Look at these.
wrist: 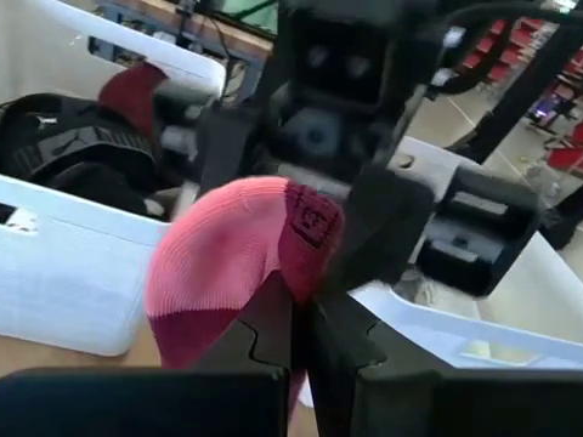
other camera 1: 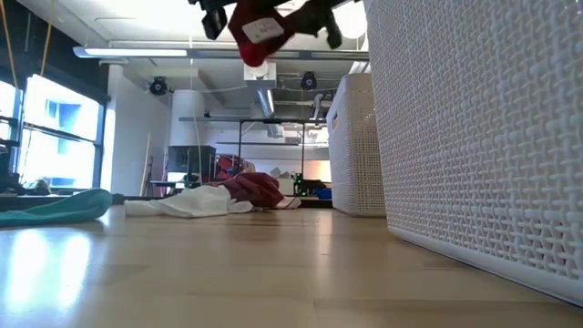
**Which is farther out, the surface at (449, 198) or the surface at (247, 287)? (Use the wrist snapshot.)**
surface at (449, 198)

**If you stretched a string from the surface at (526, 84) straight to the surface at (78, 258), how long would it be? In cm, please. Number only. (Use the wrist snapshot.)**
64.6

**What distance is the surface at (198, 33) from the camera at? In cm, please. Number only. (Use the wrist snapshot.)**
146.7

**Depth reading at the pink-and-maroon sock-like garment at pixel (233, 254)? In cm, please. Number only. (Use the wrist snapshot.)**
10.7

